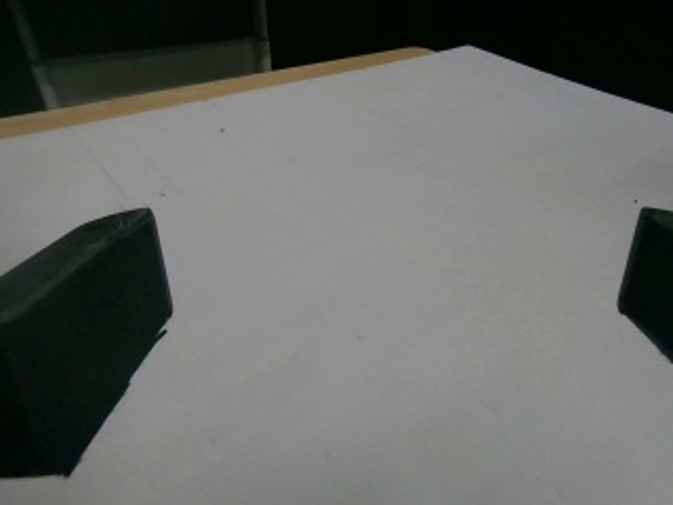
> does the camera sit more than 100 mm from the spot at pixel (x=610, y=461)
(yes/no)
yes
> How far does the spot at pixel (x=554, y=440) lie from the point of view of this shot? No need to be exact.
The depth at the spot at pixel (x=554, y=440) is 179 mm.
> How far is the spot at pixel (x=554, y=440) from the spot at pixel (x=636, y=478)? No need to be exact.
The 3D distance between the spot at pixel (x=554, y=440) and the spot at pixel (x=636, y=478) comes to 32 mm.
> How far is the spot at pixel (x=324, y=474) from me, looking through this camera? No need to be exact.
By my estimate, the spot at pixel (x=324, y=474) is 170 mm from the camera.
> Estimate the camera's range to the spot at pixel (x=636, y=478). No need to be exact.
The depth of the spot at pixel (x=636, y=478) is 166 mm.
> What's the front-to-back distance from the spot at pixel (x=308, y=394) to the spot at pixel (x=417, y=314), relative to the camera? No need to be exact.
How much farther the spot at pixel (x=417, y=314) is than the spot at pixel (x=308, y=394) from the camera: 37 mm.
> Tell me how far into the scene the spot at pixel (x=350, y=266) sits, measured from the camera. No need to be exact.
Relative to the camera, the spot at pixel (x=350, y=266) sits at a depth of 263 mm.
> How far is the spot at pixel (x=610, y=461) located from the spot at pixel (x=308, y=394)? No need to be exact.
In the real scene, the spot at pixel (x=610, y=461) and the spot at pixel (x=308, y=394) are separated by 125 mm, point to point.
